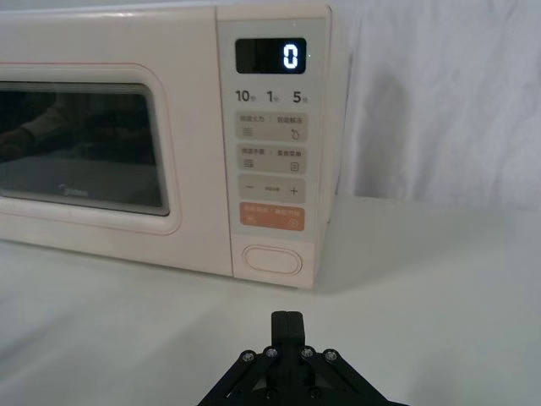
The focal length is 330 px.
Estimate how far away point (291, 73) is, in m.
0.239
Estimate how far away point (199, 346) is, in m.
0.277
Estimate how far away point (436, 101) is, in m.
0.534
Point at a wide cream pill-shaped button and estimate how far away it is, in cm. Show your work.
Location: (270, 260)
Opposite edges: (242, 254), (301, 264)
Apparent size = √((301 − 242)² + (264 − 254)²) = 60 px
True size ≈ 5.7 cm
Depth = focal length × true size / apparent size = 330 × 5.7 / 60 = 31.4 cm
